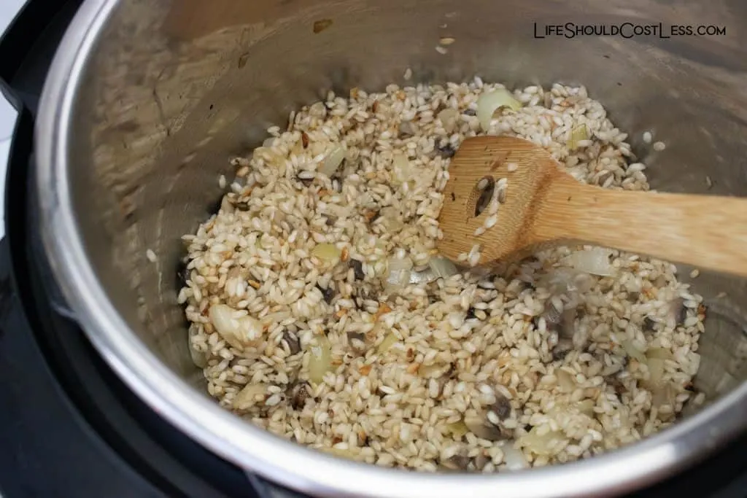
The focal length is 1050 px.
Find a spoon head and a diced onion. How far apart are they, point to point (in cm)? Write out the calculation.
Spoon head: at (493, 199), depth: about 39.1 cm
Diced onion: at (235, 327), depth: about 37.9 cm
Gap across the image: about 10.5 cm
Depth gap = 39.1 - 37.9 = 1.2 cm
Distance = sqrt(gap across the image^2 + depth gap^2) = sqrt(10.5^2 + 1.2^2) = 10.6 cm
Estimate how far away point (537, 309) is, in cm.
38.8
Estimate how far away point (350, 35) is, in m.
0.415
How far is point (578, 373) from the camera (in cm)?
37.6
